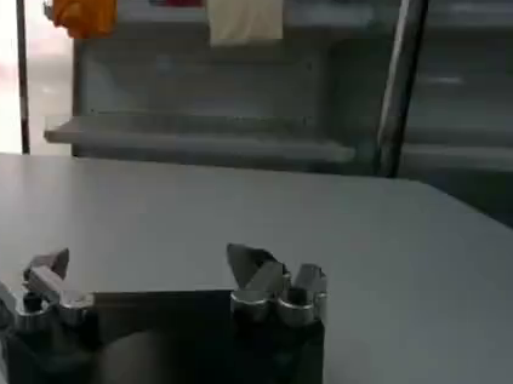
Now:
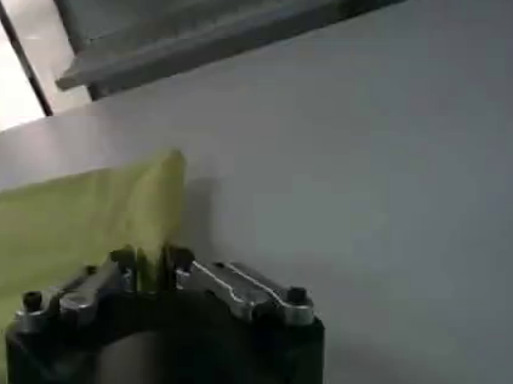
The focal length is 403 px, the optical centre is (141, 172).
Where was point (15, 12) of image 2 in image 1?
[37, 63]
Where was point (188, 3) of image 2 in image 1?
[186, 112]
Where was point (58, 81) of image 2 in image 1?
[48, 132]
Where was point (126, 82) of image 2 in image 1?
[108, 158]
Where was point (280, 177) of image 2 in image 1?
[180, 263]
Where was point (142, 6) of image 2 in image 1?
[147, 100]
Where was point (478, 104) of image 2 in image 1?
[347, 263]
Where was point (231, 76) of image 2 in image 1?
[185, 179]
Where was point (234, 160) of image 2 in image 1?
[153, 240]
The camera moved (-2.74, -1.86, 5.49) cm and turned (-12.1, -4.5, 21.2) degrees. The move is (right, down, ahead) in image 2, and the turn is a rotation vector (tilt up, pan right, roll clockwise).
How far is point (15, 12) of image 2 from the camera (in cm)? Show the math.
In image 1: (37, 63)
Lens distortion: small
Corrected for the turn = (37, 63) rotated by (12.1, 4.5, -21.2) degrees = (14, 14)
Parallax in y = 14 − 12 = 2 px, too small to triangulate
Depth ≈ 163.5 cm
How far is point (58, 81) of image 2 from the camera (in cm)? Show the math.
In image 1: (48, 132)
Lens distortion: small
Corrected for the turn = (48, 132) rotated by (12.1, 4.5, -21.2) degrees = (54, 78)
Parallax in x = 54 − 58 = -4 px, too small to triangulate
Depth ≈ 116.2 cm
